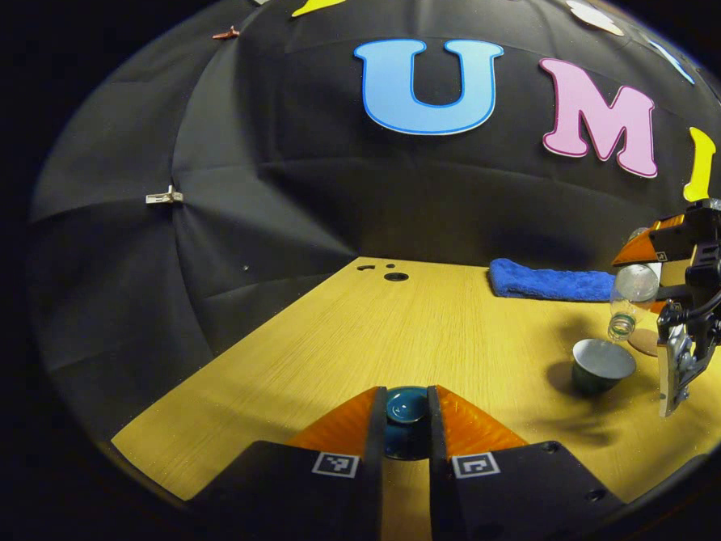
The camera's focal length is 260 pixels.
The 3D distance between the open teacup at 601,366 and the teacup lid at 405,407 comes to twenty-four centimetres.
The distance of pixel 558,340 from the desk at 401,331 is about twenty-three centimetres.
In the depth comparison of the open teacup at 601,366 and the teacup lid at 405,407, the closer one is the teacup lid.
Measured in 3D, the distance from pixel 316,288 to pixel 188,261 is thirty-five centimetres.
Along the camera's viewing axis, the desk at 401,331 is thirty-five centimetres out.
